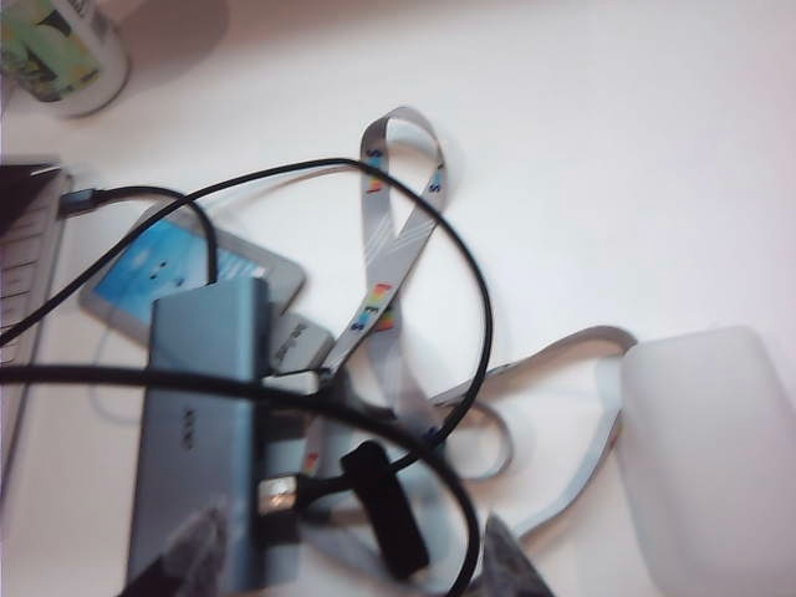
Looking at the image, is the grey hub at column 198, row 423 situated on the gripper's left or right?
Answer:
left
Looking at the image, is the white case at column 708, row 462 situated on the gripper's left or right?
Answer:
right
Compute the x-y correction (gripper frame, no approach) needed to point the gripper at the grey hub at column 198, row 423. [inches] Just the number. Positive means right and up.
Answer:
[-2.9, -3.1]
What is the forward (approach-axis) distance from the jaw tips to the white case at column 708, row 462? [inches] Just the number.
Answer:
2.5
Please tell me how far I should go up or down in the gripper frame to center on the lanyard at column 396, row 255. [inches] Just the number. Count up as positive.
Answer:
-1.5
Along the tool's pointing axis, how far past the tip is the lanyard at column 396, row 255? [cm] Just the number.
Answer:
17.2
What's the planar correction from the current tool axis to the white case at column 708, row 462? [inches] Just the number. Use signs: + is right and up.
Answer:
[4.0, -2.1]
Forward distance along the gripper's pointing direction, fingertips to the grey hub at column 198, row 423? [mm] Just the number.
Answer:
101
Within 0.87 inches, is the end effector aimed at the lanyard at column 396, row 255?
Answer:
No
